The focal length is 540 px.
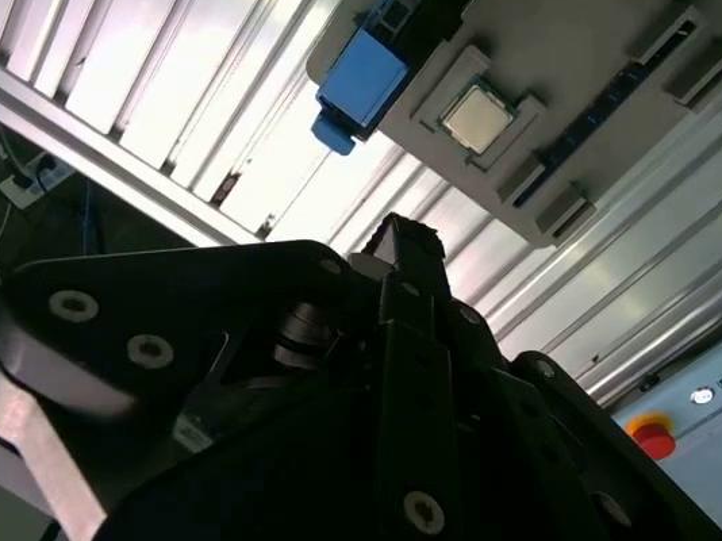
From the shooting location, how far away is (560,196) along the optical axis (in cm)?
35.9

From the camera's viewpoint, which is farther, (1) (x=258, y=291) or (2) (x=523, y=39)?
(2) (x=523, y=39)

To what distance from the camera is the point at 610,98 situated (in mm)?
318

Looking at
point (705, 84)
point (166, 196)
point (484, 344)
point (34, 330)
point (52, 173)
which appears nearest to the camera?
point (34, 330)

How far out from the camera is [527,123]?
1.091 ft

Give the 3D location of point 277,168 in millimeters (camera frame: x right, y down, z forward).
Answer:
(-58, -71, 377)

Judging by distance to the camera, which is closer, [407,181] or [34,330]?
[34,330]

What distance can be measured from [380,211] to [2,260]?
1397mm

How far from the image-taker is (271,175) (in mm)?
380

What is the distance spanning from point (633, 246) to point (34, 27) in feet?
1.41

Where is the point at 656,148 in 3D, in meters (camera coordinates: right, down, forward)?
(0.195, -0.081, 0.351)

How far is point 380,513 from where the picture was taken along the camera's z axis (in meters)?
0.06

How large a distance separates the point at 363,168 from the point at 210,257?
0.28 metres

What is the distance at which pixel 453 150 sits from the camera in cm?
35.0

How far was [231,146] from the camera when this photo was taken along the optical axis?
1.218 feet

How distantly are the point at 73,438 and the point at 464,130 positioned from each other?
0.30 metres

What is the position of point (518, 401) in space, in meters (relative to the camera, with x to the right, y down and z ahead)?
(0.028, 0.023, 0.093)

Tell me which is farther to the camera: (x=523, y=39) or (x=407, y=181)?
(x=407, y=181)

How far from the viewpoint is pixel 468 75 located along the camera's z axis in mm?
320

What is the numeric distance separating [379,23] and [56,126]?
28.9cm

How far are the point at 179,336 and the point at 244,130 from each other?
1.005ft

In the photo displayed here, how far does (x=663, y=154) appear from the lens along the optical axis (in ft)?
1.16

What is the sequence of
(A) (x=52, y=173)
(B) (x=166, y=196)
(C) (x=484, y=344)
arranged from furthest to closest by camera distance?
(A) (x=52, y=173) → (B) (x=166, y=196) → (C) (x=484, y=344)
